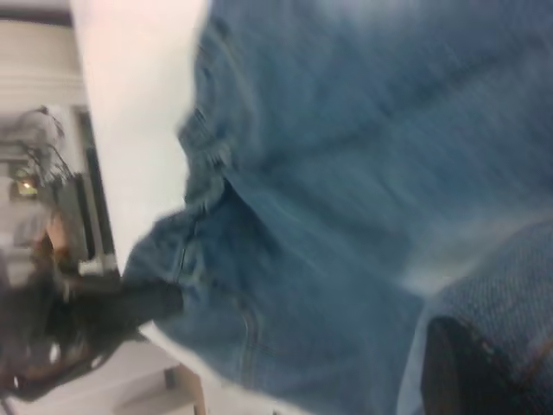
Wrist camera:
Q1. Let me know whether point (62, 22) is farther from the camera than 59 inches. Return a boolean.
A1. false

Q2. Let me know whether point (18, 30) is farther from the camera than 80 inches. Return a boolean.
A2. false

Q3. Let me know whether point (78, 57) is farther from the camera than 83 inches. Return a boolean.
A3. false

